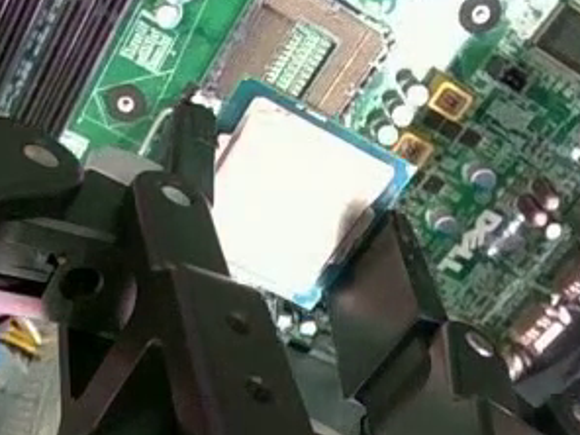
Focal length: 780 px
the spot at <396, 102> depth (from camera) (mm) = 233
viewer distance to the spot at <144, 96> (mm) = 231
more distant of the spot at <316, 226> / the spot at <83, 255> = spot at <316, 226>
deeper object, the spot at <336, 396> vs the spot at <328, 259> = spot at <336, 396>
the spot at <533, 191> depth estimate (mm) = 256
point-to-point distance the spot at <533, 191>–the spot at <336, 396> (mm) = 99
